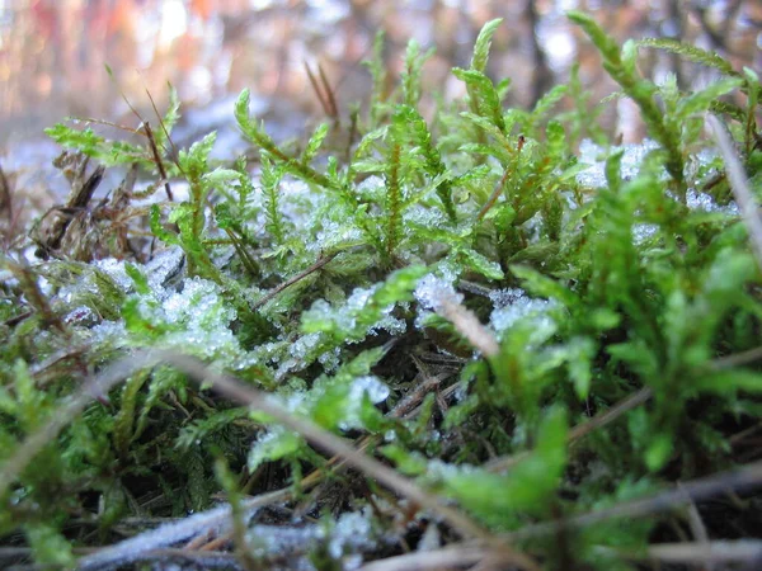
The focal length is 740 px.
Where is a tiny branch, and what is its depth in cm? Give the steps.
Location: (295, 279)
Edges: (252, 307), (339, 253)
Apparent size = sqrt((339 - 252)^2 + (307 - 253)^2) = 102 px
True size ≈ 1.5 cm
Depth = focal length * true size / apparent size = 740 * 1.5 / 102 = 10.9 cm
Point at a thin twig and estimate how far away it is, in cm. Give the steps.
Location: (324, 440)
Edges: (156, 352), (517, 555)
Apparent size = sqrt((517 - 156)^2 + (555 - 352)^2) = 414 px
True size ≈ 4.2 cm
Depth = focal length * true size / apparent size = 740 * 4.2 / 414 = 7.5 cm
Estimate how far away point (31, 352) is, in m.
0.097
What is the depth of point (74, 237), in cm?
11.9
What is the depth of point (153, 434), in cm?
9.8
